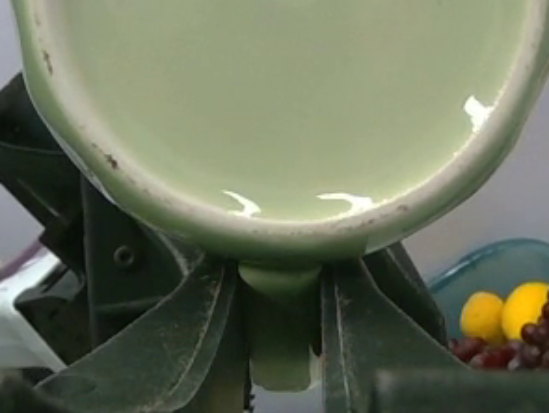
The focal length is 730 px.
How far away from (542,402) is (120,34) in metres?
0.093

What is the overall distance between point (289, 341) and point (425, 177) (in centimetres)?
4.2

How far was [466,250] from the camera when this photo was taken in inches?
34.96

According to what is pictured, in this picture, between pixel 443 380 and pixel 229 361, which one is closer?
pixel 443 380

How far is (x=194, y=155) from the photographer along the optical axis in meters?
0.114

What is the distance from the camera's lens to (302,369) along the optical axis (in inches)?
5.41

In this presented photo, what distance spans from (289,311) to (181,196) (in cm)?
3.1

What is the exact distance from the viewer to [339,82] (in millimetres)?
111

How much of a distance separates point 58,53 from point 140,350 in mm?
48

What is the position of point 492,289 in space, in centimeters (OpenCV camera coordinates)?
(26.0, 9.8, 86.6)

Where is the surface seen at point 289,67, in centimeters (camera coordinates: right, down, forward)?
(0.2, -2.1, 11.1)

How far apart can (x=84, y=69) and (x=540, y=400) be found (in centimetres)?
9.3

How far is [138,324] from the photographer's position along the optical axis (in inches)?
3.83

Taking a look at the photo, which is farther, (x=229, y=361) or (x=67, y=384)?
(x=229, y=361)

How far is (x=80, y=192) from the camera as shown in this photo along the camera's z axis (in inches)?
12.64

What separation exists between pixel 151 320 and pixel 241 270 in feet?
0.078

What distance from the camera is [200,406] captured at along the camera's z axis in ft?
0.252

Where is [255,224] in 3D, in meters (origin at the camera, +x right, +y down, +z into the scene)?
(-0.003, 0.003, 0.111)

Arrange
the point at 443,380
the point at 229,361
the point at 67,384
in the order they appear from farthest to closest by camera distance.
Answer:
the point at 229,361 > the point at 67,384 > the point at 443,380

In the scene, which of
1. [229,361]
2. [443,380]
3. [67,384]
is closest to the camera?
[443,380]

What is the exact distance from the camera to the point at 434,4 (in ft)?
0.354

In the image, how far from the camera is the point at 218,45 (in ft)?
0.364
